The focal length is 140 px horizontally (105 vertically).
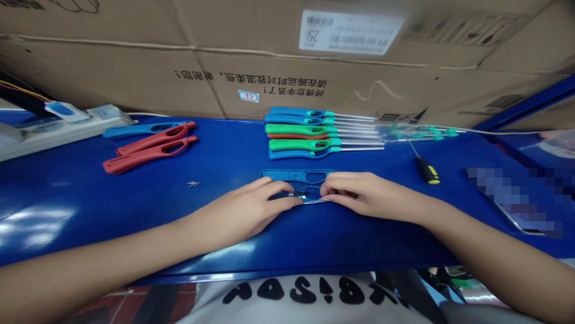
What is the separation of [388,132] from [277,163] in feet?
1.036

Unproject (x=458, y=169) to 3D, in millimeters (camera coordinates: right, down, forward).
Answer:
(369, 23, 321)

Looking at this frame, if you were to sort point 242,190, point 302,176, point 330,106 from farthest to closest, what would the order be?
point 330,106, point 302,176, point 242,190

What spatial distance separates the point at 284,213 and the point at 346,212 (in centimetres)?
9.6

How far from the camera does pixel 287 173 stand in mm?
275

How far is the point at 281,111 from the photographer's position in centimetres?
33.0

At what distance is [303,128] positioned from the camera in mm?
292

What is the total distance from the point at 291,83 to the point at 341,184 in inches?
10.82

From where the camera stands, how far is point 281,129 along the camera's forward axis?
0.279 metres

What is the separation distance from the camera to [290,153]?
294mm

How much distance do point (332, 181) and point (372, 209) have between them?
0.221 ft

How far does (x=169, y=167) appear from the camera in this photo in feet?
0.888

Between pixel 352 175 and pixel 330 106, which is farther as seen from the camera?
pixel 330 106

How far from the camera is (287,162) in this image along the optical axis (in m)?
0.297

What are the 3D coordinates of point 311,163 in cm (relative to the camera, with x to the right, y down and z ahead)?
(4.1, 0.4, 30.1)

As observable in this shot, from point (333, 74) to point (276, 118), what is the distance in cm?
15.3

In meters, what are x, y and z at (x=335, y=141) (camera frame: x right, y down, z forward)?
(0.095, -0.060, 0.317)

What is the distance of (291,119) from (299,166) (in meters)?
0.140

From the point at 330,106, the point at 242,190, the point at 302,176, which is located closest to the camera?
the point at 242,190

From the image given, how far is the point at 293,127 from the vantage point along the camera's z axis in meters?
0.287

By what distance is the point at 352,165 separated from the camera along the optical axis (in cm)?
30.5

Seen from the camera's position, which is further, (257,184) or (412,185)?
(412,185)

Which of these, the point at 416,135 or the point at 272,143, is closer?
the point at 272,143
